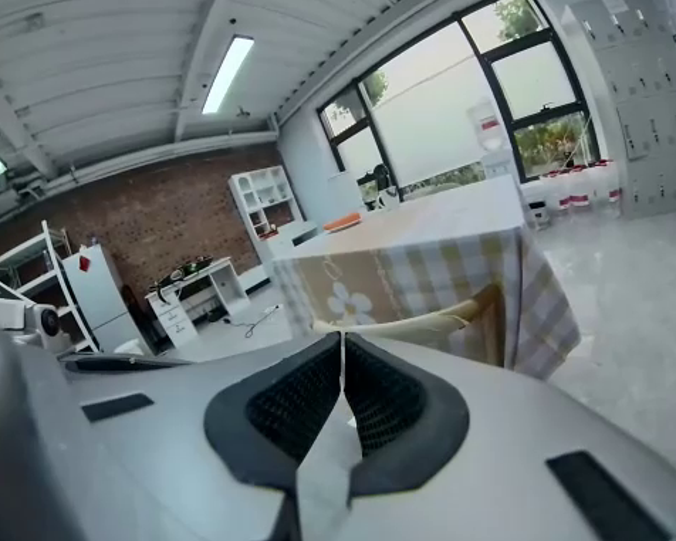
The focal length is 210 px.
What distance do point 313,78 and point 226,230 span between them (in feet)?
9.428

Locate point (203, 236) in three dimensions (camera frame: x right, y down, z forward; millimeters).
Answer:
(-2166, -485, 3100)

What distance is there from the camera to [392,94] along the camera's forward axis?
231.6cm

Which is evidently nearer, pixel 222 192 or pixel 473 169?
pixel 473 169

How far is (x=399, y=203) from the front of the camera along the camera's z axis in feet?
2.890

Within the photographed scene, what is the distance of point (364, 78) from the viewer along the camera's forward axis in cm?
242.0

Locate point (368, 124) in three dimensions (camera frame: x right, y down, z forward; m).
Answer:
(0.467, -2.249, 2.784)

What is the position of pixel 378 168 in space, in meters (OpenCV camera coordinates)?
(0.489, -1.223, 2.335)

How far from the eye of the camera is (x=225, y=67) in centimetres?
134.1

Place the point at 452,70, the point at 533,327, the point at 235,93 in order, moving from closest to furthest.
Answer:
the point at 533,327, the point at 452,70, the point at 235,93

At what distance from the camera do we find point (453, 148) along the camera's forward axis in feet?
7.281

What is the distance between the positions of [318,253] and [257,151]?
4.028m

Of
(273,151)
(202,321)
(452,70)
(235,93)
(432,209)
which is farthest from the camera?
(273,151)

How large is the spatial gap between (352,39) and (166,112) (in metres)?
2.676

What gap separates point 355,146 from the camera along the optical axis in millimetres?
3166

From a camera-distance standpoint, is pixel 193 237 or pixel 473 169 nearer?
pixel 473 169

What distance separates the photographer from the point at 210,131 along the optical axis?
286.9cm

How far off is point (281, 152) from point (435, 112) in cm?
298.5

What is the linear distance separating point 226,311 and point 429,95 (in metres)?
4.125

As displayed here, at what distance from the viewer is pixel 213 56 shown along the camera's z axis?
140.4 centimetres

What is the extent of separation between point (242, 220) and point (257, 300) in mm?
1450

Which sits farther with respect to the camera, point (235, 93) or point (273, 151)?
point (273, 151)

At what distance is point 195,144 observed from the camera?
2.629 metres
